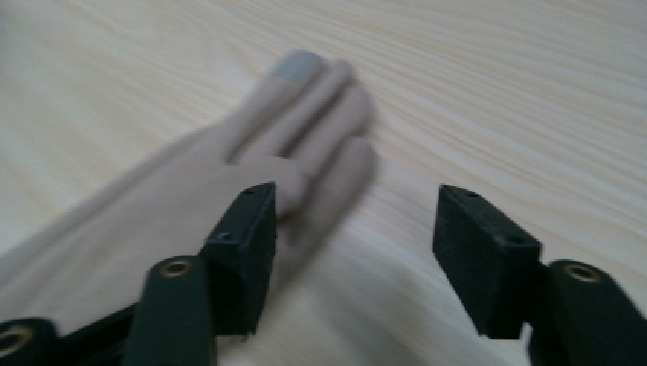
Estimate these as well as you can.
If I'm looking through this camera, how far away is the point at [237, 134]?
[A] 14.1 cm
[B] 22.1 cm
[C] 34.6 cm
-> A
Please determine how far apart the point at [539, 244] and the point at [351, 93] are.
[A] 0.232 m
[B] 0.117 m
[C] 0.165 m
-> B
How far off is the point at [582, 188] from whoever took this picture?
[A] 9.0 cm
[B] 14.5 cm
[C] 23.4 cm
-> B
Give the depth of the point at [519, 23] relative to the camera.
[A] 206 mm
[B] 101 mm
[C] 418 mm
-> A
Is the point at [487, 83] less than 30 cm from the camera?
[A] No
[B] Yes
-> B
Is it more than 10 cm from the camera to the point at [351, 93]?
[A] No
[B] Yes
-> B
